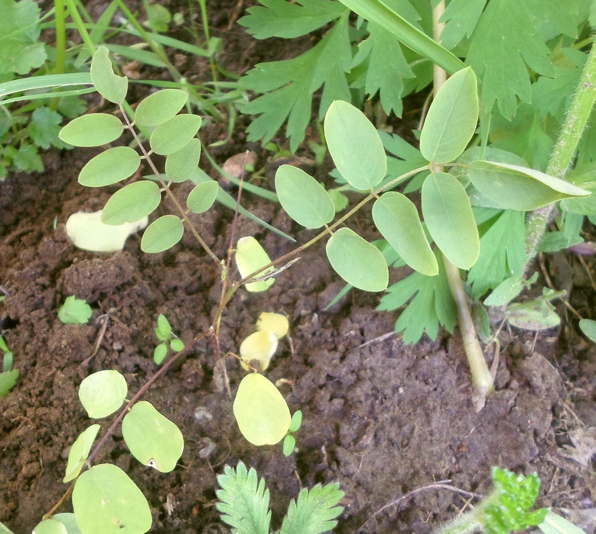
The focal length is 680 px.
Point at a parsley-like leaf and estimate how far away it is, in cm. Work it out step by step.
Location: (299, 86)
Edge pixels: (247, 132), (348, 41)
Apparent size = √((348 - 247)² + (132 - 41)²) = 136 px
Real size ≈ 5.0 cm
Distance from the camera = focal length · real size / apparent size = 680 · 5.0 / 136 = 25.0 cm
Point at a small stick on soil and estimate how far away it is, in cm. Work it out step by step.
Location: (418, 490)
Edge pixels: (358, 529), (482, 495)
Apparent size = √((482 - 358)² + (529 - 495)²) = 129 px
Real size ≈ 4.1 cm
Distance from the camera = focal length · real size / apparent size = 680 · 4.1 / 129 = 21.6 cm
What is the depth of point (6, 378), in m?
0.218
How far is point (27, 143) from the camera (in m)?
0.257
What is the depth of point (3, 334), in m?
0.228
